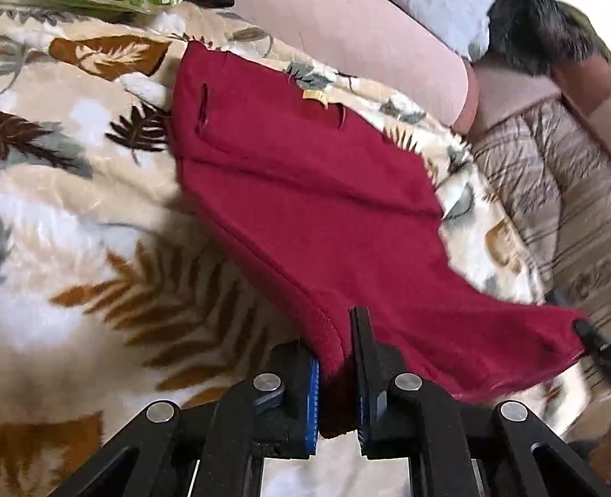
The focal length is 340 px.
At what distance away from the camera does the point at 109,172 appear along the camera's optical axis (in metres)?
0.237

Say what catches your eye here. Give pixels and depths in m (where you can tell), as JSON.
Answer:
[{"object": "leaf-patterned blanket", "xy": [31, 216]}, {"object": "small dark red fleece garment", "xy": [304, 200], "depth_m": 0.360}, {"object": "pink bolster", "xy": [338, 20], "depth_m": 0.539}]

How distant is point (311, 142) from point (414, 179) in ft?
0.607

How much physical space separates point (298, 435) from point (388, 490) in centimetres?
23.2

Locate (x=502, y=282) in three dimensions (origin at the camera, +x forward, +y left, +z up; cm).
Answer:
(51.7, -33.4, -6.2)

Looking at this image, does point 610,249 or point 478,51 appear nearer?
point 610,249

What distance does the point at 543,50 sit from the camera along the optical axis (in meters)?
0.709

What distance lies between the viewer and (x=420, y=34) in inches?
25.35

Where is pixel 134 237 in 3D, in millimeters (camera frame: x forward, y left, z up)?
(229, 125, 7)

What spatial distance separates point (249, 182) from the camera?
32.9 cm

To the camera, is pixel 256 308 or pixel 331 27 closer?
pixel 256 308

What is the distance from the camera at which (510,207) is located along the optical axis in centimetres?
72.9

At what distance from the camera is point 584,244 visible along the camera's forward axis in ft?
1.969

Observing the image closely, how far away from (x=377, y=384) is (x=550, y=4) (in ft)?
3.628

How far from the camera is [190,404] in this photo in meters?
0.197

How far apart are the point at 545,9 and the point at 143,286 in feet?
3.643

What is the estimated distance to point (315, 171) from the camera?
37.5cm

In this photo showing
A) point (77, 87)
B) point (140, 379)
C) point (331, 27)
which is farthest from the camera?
point (331, 27)
